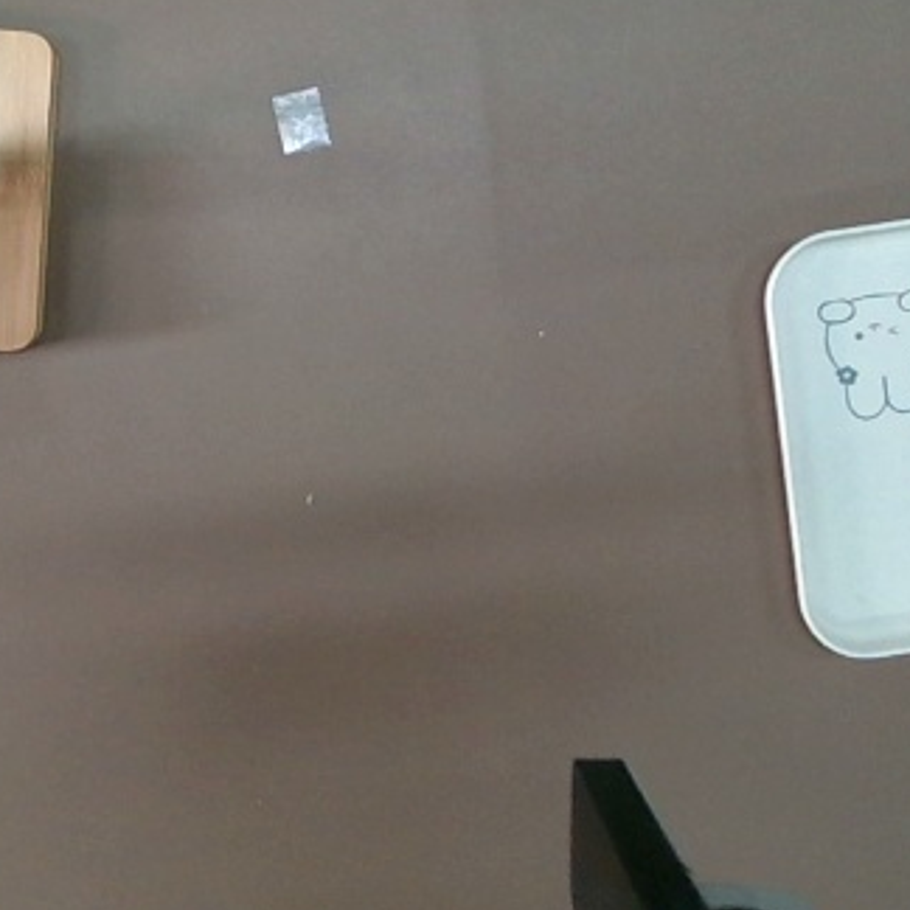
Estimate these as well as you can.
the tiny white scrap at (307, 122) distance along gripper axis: 39.9cm
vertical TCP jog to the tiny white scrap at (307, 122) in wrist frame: up by 15.6cm
